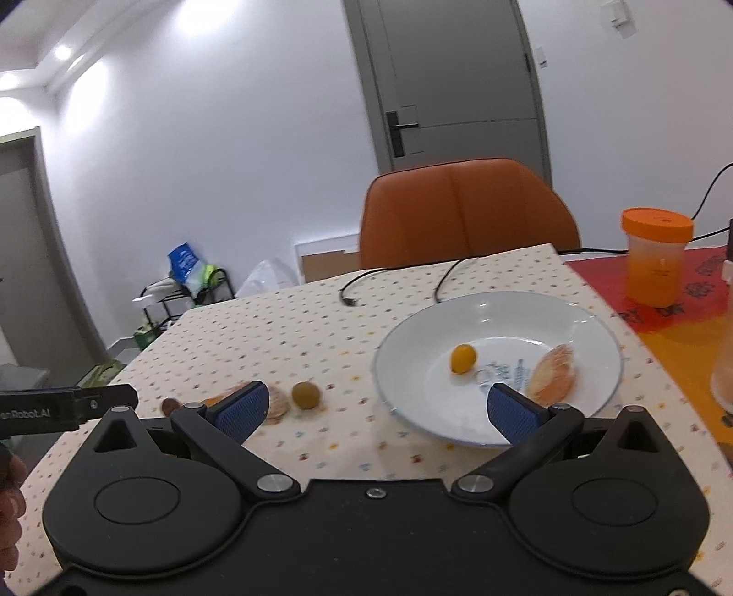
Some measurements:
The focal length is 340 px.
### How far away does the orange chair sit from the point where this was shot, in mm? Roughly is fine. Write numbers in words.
Six hundred seventy-nine millimetres.

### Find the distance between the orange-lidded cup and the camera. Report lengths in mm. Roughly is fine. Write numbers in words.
Two hundred eighty-seven millimetres.

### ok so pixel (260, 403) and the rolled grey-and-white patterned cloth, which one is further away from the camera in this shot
Not in the image.

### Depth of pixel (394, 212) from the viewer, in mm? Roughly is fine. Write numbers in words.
Six hundred twenty-nine millimetres.

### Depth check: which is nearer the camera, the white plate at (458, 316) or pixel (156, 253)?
The white plate at (458, 316).

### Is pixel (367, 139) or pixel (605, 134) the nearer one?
Pixel (605, 134).

